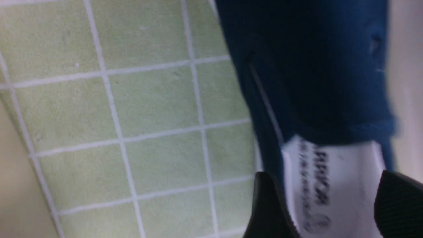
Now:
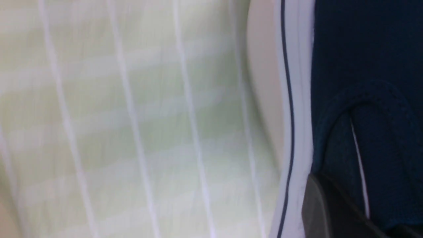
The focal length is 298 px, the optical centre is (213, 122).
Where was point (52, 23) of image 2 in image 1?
out of view
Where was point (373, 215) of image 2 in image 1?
on the gripper
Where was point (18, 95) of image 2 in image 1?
out of view
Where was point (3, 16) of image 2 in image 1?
out of view
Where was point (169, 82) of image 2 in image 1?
out of view
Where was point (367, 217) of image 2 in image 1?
on the gripper
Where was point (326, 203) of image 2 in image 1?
on the gripper
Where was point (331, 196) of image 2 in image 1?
on the gripper
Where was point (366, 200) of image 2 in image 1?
on the gripper
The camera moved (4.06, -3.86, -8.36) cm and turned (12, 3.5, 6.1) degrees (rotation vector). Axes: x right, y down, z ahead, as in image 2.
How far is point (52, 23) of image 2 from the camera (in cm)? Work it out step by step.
Same point in image 1: out of view, so can't triangulate
Depth ≈ 22.4 cm
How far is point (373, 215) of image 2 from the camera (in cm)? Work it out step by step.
Same point in image 1: it moves with the camera, so can't triangulate
Depth ≈ 9.1 cm
